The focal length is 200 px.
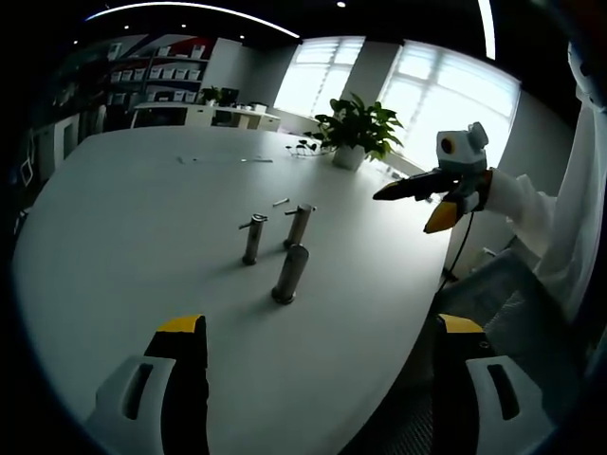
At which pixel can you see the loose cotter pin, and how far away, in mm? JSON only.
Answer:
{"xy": [281, 201], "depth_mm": 388}

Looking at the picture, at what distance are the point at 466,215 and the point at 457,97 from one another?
149.3 cm

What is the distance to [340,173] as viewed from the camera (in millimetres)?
773

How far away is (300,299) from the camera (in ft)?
0.71

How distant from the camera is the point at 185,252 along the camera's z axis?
20.3 cm

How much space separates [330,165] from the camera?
83.0 cm

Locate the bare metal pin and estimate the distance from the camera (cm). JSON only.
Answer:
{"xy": [288, 276], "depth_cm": 18.4}

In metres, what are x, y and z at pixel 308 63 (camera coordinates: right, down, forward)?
(-0.143, -3.327, 2.923)

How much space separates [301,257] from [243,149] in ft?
1.97

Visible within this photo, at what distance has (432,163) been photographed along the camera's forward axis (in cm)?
207.2

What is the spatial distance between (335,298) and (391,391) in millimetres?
131

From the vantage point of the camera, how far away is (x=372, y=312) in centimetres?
23.2

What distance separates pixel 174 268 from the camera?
0.18m

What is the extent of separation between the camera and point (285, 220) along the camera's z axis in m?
0.34

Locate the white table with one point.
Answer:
[113, 228]

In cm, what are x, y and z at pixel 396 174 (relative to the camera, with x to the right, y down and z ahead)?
(57.5, -40.5, 130.9)

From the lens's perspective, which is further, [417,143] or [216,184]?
[417,143]

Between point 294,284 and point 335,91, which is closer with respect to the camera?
point 294,284

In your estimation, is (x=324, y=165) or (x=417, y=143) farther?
(x=417, y=143)

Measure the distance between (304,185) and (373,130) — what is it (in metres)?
0.51
